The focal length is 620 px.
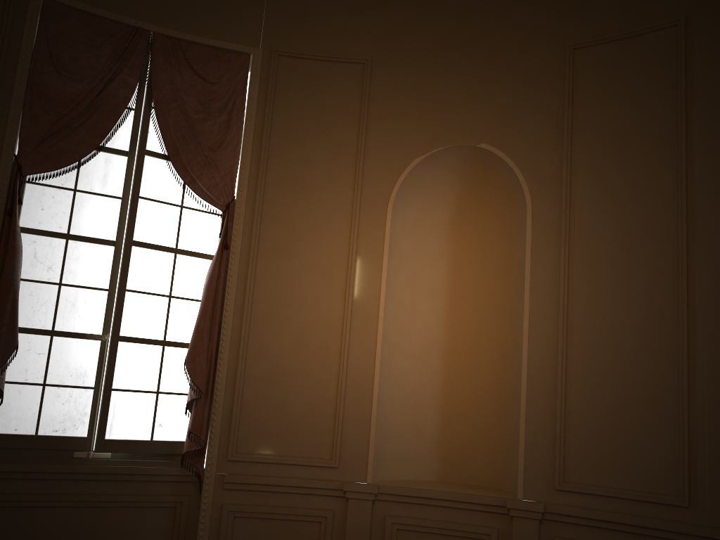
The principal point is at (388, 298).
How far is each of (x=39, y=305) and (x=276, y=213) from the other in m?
1.58

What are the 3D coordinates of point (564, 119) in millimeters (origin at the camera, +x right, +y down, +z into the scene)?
(1126, -1148, 4001)

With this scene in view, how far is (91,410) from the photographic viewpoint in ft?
12.8

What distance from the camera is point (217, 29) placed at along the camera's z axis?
431 cm

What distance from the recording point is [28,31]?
379 centimetres

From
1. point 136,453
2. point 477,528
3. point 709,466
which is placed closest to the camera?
point 709,466

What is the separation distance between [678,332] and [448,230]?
1.76 metres

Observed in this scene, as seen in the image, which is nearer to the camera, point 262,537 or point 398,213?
point 262,537

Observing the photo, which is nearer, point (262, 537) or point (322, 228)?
point (262, 537)

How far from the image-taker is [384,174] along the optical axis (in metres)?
4.26

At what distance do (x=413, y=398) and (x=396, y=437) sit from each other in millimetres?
298

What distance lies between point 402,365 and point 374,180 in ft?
4.21

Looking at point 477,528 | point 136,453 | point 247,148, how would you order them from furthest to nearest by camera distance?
point 247,148 → point 136,453 → point 477,528

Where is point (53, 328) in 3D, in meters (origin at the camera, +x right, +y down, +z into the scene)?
(-2.09, 0.18, 3.89)

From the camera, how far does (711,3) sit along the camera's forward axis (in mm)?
3633

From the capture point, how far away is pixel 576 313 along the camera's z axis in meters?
3.75

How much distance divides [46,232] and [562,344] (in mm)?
3277

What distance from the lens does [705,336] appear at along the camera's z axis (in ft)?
11.0

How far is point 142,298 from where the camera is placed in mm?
4036

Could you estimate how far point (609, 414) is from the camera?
3.56m

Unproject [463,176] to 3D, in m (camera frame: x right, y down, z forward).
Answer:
(0.53, -0.87, 4.47)

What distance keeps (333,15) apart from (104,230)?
86.4 inches

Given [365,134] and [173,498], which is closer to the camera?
[173,498]
